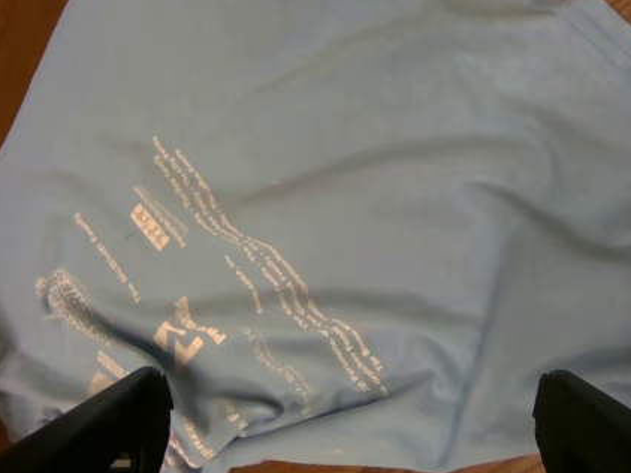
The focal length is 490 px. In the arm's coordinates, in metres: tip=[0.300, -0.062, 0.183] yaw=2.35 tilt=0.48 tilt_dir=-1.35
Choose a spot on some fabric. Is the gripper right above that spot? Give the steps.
Fabric: pixel (367, 193)
Spot straight below the gripper: (493, 222)
Gap right in the image ≈ -0.076 m
Gap up in the image ≈ 0.012 m
Image right, in the arm's axes = (cos(yaw), sin(yaw)) = (cos(2.35), sin(2.35)) = (-0.703, 0.711)
Image up, in the arm's axes = (-sin(yaw), cos(yaw)) = (-0.711, -0.703)
Move = gap right * image right + gap up * image up = -0.076 * (-0.703, 0.711) + 0.012 * (-0.711, -0.703) = (0.045, -0.062) m
Target = tip + move = (0.300, -0.062) + (0.045, -0.062) = (0.345, -0.124) m
Distance to move = sqrt(0.045^2 + (-0.062)^2) = 0.077 m
Lined up (within 0.02 m)? 0.077 >= 0.02, so no
